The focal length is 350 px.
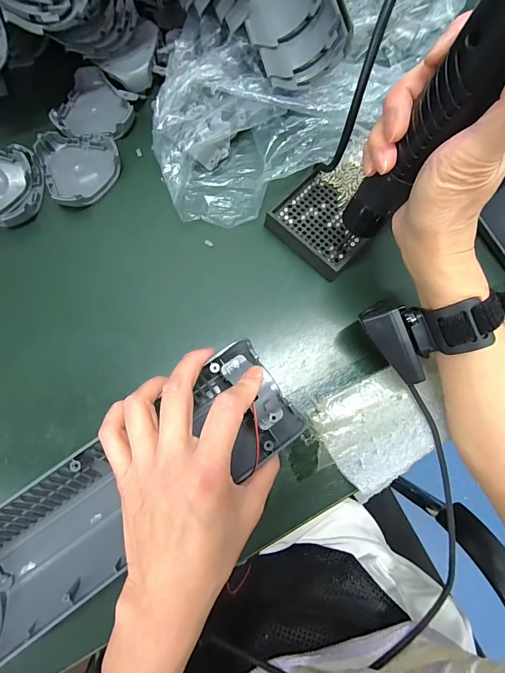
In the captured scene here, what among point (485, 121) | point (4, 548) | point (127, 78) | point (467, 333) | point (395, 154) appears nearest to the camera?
point (485, 121)

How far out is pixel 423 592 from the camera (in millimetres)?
376

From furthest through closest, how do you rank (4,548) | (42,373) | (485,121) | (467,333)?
1. (42,373)
2. (4,548)
3. (467,333)
4. (485,121)

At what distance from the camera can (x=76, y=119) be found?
14.23 inches

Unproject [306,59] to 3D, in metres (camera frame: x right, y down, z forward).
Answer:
(0.053, -0.273, 0.340)

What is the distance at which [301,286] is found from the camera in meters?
0.335

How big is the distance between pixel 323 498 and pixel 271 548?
5.60 inches

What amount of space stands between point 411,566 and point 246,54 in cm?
59.5

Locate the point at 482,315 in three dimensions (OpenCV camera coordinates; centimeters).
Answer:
(15.6, -1.4, 23.4)

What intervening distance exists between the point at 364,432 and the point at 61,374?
279 millimetres

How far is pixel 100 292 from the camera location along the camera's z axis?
335mm

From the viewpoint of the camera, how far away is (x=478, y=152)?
0.177m

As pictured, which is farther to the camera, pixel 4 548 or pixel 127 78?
pixel 127 78

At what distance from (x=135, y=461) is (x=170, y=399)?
0.151 ft

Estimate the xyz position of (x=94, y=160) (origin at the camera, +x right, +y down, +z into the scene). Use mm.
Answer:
(-167, -186, 365)

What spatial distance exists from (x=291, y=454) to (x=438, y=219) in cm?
21.2

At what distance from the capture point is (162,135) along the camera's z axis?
0.337 m

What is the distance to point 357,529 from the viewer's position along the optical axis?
0.423 metres

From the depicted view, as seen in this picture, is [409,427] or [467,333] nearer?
[467,333]

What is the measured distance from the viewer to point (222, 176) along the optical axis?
0.360 meters

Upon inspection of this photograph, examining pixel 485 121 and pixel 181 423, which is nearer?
pixel 485 121

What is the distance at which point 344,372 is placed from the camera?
0.320m

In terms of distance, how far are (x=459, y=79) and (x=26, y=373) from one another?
38.2cm
